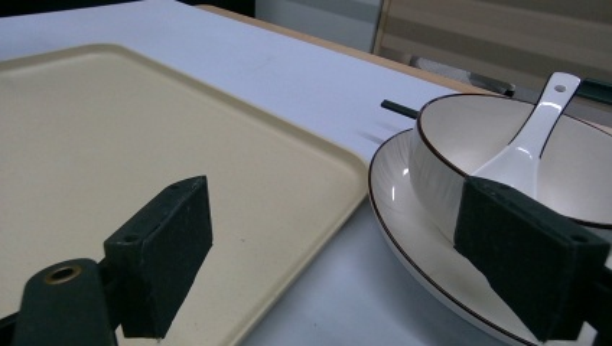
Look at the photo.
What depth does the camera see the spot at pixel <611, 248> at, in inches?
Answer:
2.4 inches.
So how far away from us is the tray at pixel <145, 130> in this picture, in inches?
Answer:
10.2 inches.
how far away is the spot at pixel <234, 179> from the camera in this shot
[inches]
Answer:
8.7 inches.
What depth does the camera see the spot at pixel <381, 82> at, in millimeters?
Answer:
380 millimeters.
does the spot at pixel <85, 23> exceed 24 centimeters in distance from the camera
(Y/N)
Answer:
Y.
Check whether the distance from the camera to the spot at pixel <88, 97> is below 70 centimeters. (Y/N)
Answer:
Y.
